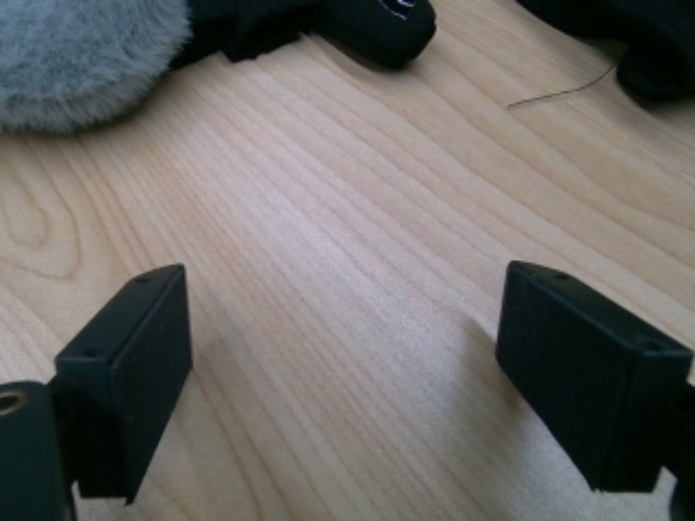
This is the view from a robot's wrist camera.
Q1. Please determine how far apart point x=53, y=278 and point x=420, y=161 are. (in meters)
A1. 0.101 m

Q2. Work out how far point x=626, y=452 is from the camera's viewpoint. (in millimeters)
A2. 66 mm

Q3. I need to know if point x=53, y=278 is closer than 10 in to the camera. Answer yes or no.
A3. yes

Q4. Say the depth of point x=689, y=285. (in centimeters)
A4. 12.2 cm

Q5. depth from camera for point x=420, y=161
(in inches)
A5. 5.3 in

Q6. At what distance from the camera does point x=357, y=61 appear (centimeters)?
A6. 15.5 cm

